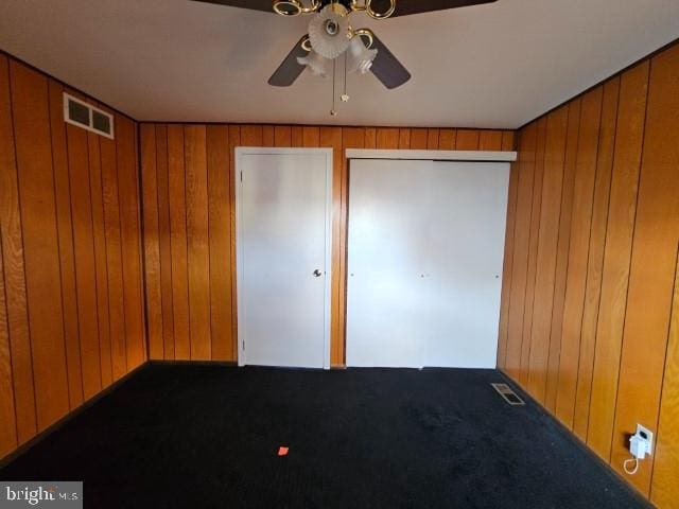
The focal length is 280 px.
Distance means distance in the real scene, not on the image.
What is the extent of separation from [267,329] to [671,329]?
2742 millimetres

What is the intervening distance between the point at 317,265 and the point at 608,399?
222 centimetres

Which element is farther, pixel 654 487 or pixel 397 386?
pixel 397 386

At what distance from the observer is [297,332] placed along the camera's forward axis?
8.99ft

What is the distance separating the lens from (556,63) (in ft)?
5.12

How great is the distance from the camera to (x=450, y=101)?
206cm

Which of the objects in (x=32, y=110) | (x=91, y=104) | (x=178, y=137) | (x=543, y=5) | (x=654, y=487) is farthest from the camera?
(x=178, y=137)

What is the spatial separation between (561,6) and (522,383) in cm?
260

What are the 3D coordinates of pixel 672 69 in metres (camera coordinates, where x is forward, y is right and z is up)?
(1.37, 1.64, 0.92)

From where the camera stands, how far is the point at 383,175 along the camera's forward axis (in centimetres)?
261

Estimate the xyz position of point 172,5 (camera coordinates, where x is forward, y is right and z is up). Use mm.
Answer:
(1215, -735, 1094)

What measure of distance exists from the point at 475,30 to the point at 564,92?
41.4 inches

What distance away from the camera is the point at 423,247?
2666 millimetres

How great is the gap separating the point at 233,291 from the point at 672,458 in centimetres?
307

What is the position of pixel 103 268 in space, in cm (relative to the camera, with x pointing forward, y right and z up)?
(229, -196, -12)

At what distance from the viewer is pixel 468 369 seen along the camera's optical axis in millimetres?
2773

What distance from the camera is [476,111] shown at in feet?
7.35

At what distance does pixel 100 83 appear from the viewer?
1897mm

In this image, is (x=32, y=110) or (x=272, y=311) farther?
(x=272, y=311)

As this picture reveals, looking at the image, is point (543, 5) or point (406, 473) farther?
point (406, 473)

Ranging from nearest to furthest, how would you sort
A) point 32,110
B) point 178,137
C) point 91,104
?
point 32,110
point 91,104
point 178,137

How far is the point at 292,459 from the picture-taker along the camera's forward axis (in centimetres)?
167

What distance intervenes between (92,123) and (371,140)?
2.28 metres
